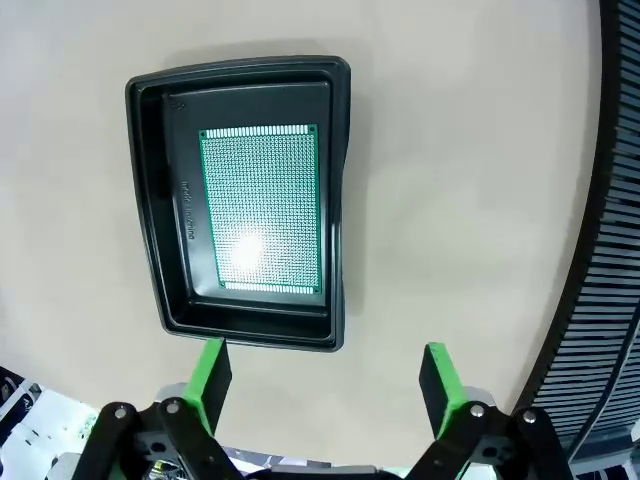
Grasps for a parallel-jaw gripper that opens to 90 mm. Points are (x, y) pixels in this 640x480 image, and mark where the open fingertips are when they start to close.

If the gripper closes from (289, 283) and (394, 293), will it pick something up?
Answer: No

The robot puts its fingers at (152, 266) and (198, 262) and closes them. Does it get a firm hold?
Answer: Yes

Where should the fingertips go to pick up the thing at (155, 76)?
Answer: [[302, 254], [377, 320]]

